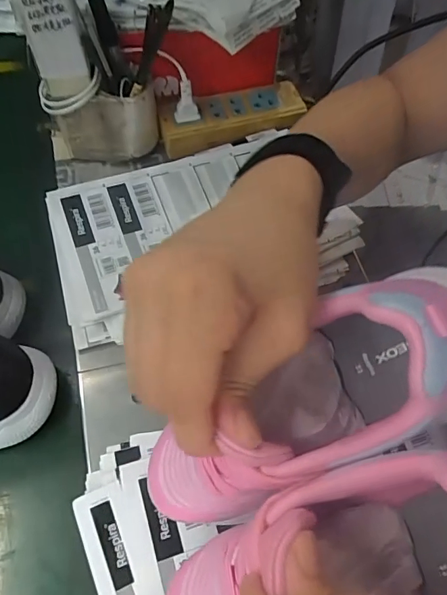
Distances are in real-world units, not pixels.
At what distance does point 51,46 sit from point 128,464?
1.128 ft

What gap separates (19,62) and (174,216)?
365 millimetres

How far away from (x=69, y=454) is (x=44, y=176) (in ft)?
1.924

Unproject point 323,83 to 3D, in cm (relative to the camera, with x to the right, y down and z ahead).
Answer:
(32.0, -68.0, 148.1)

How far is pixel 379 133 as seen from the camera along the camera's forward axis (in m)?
0.317

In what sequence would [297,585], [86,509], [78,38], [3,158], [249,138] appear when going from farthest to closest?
[3,158]
[249,138]
[78,38]
[86,509]
[297,585]

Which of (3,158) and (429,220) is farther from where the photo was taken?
(429,220)

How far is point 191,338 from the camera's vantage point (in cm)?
16.0

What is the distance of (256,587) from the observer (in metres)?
0.159

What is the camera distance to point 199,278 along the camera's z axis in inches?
6.09

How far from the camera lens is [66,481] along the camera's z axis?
345 mm

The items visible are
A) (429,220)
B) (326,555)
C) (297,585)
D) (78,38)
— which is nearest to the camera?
(297,585)

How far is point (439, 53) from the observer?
30.1 centimetres

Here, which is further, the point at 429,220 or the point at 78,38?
the point at 429,220

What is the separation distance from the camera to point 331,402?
22.6 centimetres

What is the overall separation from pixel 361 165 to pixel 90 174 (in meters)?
0.294

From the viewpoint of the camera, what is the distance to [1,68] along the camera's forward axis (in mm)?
603

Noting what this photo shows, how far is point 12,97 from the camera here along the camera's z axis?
0.641 meters

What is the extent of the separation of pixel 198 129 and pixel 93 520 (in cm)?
37.0

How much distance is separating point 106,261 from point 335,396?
0.251 meters

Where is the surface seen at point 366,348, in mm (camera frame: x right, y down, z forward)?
(75, 27, 236)

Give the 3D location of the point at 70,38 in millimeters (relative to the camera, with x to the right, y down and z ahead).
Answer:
(-127, -214, 390)

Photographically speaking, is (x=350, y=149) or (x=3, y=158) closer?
(x=350, y=149)
